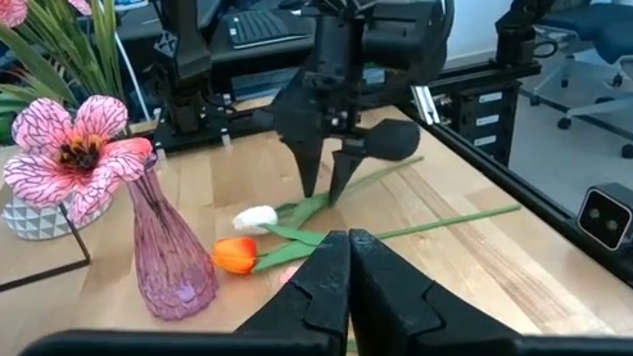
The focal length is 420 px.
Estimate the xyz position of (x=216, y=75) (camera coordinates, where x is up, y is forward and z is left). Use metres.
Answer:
(0.244, 0.977, 0.239)

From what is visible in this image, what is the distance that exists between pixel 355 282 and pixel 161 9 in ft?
1.96

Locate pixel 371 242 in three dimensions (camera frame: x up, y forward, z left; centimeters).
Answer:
(-1.5, 9.8, -1.3)

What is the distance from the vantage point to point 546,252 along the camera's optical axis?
39.3 cm

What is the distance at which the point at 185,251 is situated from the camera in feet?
1.17

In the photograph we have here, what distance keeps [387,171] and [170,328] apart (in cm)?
32.6

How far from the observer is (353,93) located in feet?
1.41

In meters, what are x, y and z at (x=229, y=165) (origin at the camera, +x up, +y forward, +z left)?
(0.019, 0.621, 0.132)

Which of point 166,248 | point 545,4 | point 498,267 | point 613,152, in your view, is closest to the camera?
point 166,248

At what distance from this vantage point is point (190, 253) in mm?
360

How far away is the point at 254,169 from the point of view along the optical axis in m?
0.60

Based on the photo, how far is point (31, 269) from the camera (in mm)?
448

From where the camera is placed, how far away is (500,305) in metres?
0.34

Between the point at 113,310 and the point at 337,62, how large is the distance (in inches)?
12.79

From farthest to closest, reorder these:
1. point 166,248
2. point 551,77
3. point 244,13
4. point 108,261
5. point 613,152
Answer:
1. point 551,77
2. point 613,152
3. point 244,13
4. point 108,261
5. point 166,248

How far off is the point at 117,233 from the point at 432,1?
429mm

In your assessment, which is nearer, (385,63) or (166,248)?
(166,248)

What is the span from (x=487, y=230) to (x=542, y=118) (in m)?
2.35

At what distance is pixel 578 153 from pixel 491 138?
5.154ft

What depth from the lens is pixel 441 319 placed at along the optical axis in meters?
0.06

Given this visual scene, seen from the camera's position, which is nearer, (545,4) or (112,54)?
(112,54)

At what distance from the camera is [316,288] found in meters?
0.07
